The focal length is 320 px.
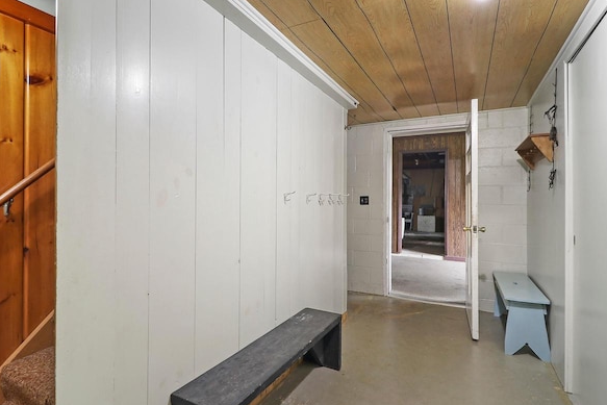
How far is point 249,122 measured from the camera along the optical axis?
6.11 ft

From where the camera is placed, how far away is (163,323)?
1.33 metres

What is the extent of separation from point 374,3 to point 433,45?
2.25 feet

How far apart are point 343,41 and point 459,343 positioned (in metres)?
2.62

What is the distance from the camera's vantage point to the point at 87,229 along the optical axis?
1055 millimetres

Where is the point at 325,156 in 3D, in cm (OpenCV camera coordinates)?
(20, -42, 293)

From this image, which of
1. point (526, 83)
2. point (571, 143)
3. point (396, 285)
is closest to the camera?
point (571, 143)

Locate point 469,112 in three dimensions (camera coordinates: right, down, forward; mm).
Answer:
(1879, -1018, 3646)

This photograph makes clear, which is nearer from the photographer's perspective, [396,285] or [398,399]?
[398,399]

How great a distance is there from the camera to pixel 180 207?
1.40 metres

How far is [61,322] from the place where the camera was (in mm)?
993

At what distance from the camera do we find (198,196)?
4.90 feet

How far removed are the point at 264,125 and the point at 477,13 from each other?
1341 mm

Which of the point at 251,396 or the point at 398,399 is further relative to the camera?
the point at 398,399

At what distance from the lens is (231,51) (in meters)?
1.72

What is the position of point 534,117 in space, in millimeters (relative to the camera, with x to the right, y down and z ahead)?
(2268, -838, 3162)

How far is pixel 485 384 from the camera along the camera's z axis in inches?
84.9

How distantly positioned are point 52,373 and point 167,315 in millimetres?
623

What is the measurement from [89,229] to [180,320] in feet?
1.92

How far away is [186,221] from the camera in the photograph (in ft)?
4.70

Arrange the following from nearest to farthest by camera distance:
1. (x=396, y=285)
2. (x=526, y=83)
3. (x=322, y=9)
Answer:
(x=322, y=9) → (x=526, y=83) → (x=396, y=285)

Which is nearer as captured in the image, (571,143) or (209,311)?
(209,311)

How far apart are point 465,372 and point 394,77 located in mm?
2342
